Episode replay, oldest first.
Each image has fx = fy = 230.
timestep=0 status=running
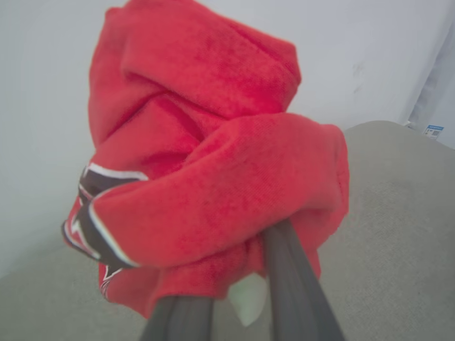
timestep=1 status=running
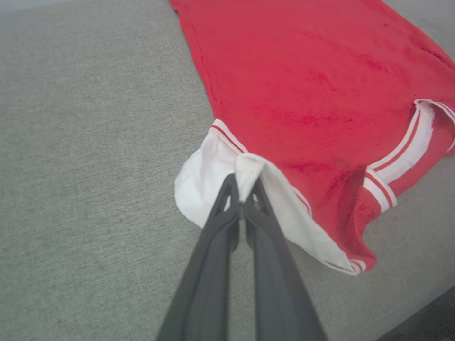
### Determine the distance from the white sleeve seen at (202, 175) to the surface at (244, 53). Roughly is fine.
~0.17 meters

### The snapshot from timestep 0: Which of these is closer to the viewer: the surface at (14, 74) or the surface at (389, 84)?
the surface at (14, 74)

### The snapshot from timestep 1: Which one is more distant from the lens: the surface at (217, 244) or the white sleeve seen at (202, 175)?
the white sleeve seen at (202, 175)

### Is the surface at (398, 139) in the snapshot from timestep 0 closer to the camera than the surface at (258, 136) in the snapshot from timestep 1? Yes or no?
no

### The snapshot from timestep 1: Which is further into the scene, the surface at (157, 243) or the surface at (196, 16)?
the surface at (196, 16)

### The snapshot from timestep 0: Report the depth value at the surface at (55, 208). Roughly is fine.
~0.59 meters

